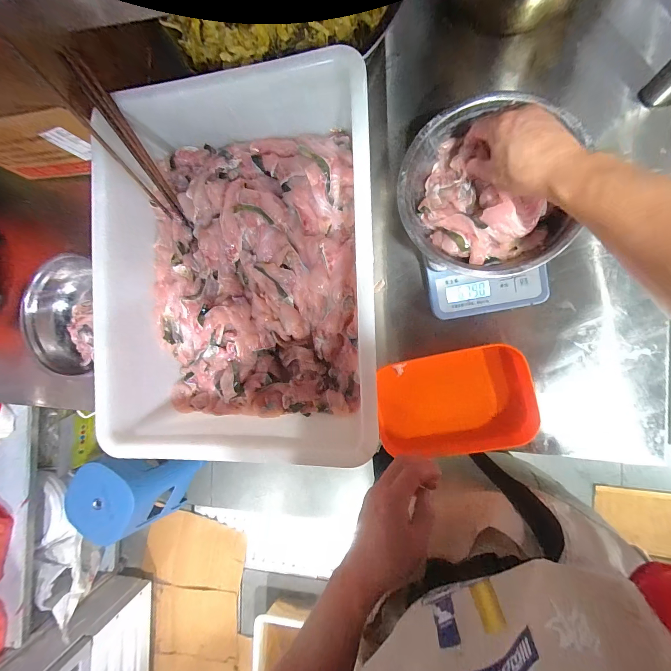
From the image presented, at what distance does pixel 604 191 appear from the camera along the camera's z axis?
274 millimetres

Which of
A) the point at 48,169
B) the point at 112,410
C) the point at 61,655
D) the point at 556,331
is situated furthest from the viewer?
the point at 61,655

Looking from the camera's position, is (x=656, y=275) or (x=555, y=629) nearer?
(x=555, y=629)

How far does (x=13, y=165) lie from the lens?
568 millimetres

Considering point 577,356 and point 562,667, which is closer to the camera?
point 562,667

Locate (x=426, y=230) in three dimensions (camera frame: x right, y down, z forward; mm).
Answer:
(127, -147, 449)

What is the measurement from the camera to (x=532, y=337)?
0.505 metres

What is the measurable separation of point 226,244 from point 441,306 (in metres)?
0.344

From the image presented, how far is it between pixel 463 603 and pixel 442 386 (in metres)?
0.288

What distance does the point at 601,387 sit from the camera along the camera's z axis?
0.460 m

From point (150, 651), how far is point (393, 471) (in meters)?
1.809

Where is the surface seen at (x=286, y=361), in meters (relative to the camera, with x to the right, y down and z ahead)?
(-0.081, 0.043, 0.526)

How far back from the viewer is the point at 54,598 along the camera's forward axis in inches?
44.06

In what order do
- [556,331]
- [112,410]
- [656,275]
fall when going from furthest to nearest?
[556,331]
[112,410]
[656,275]

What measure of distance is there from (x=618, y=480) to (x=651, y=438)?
100.6 cm

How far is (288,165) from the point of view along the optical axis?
476 millimetres

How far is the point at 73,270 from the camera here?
0.567 metres

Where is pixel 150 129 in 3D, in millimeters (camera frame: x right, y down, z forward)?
(-272, -303, 471)

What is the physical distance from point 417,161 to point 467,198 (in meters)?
0.082

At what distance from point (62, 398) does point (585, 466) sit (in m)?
1.934

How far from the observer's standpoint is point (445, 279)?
1.554 feet

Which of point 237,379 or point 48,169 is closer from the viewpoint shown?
point 237,379

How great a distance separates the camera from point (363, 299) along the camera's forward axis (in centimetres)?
36.9
